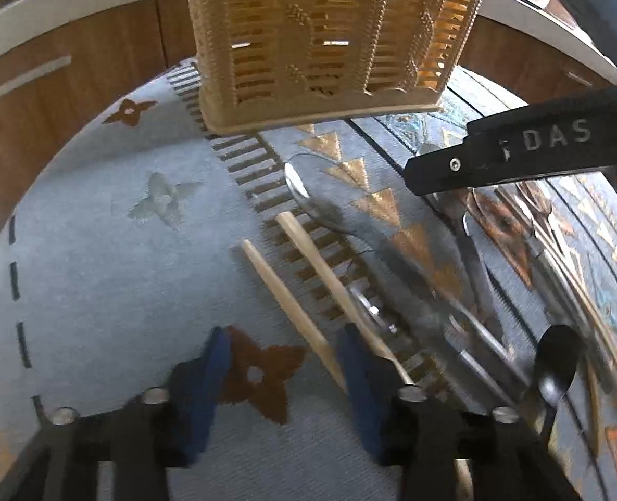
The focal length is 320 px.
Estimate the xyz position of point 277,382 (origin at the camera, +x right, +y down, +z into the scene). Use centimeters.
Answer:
(-1.2, 5.3, 12.0)

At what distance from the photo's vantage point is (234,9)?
119mm

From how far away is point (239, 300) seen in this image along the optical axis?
0.136 meters

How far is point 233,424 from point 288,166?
5.35 inches

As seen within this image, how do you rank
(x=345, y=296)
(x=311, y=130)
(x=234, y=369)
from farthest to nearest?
(x=311, y=130), (x=345, y=296), (x=234, y=369)

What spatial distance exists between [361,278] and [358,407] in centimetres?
6.9

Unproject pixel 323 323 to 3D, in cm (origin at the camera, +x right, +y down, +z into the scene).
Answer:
(0.6, 3.1, 13.5)

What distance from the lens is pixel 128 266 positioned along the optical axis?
5.39 inches

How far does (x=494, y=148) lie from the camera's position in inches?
5.18

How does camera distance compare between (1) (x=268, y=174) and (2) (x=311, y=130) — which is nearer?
(1) (x=268, y=174)

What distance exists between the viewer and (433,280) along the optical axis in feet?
0.496

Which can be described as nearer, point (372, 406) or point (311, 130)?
point (372, 406)

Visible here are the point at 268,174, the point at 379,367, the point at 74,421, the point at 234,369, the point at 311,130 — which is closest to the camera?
the point at 74,421

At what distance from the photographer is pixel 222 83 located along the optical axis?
156 millimetres

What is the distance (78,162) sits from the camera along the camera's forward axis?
0.167 m

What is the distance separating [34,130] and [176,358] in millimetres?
373

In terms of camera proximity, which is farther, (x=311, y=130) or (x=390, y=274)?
(x=311, y=130)

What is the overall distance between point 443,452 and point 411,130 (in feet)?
0.670

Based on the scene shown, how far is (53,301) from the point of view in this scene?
122 millimetres

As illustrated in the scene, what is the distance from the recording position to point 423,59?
0.180 metres

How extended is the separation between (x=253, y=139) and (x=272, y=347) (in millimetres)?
125

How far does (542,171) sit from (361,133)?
119mm

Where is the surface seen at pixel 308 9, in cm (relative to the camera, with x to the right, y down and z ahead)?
(0.2, -12.3, 13.0)
